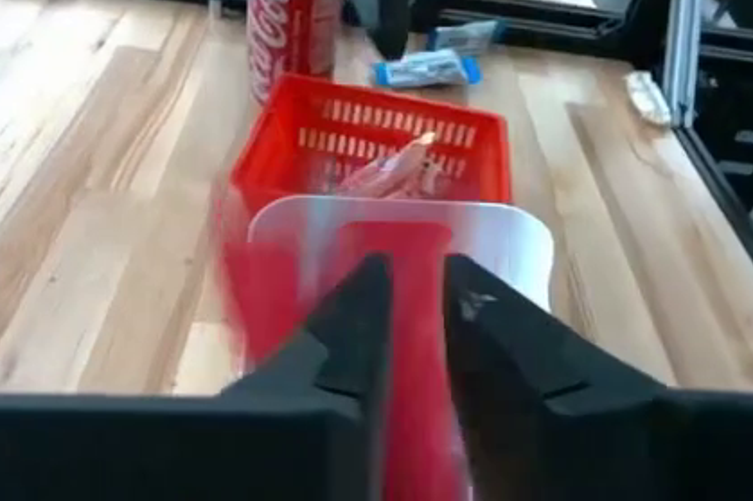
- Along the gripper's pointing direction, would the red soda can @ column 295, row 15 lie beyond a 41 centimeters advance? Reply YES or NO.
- NO
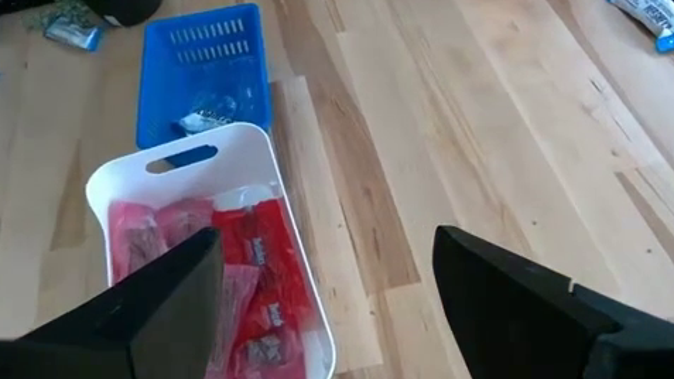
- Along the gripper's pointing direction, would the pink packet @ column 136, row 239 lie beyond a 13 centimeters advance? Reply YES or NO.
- YES
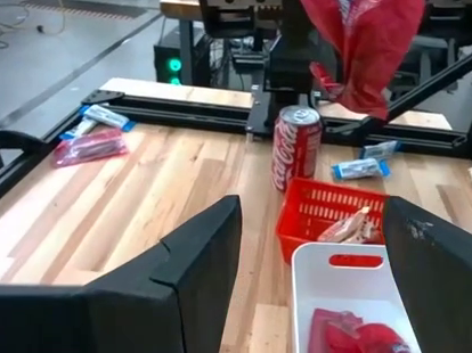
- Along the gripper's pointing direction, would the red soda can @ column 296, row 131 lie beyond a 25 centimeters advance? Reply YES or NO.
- YES
